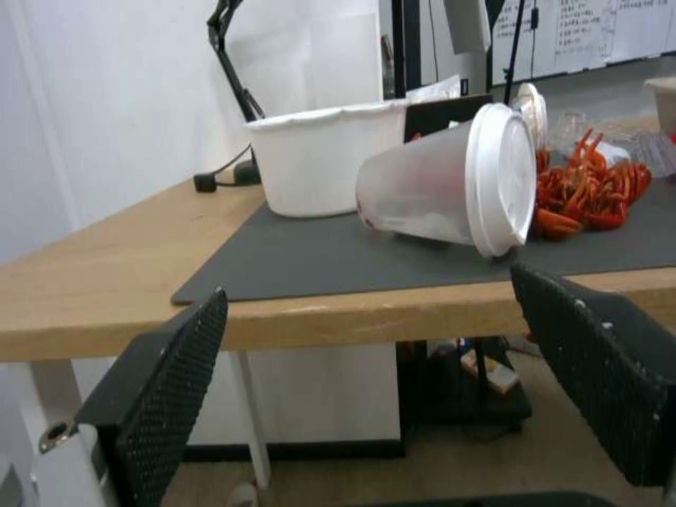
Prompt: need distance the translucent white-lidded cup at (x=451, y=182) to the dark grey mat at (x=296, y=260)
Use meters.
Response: I get 0.149 m.

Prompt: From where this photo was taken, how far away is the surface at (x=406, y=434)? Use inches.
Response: That's 45.5 in.

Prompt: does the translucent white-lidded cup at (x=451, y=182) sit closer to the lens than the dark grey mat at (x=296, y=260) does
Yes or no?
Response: yes

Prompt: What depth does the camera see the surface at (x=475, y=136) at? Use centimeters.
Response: The depth is 23.9 cm.

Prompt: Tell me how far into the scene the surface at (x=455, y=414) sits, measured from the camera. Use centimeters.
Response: I'd estimate 114.3 cm.

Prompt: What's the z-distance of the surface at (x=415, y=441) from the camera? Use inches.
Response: Depth: 45.1 in.

